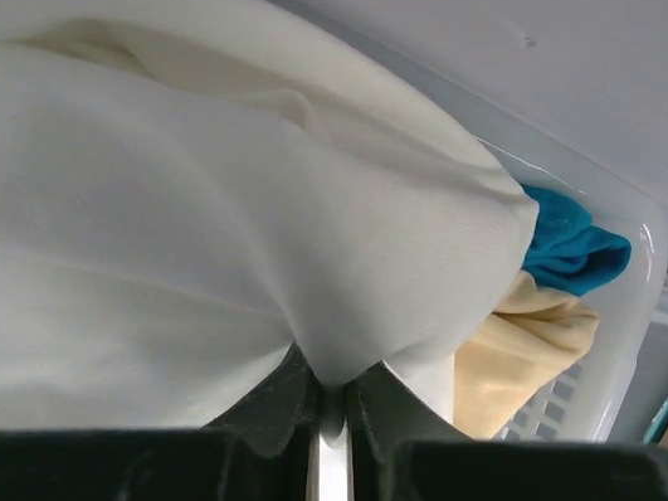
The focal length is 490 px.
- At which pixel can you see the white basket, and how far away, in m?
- column 633, row 288, 0.198 m
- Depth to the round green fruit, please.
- No round green fruit visible
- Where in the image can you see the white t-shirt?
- column 198, row 213
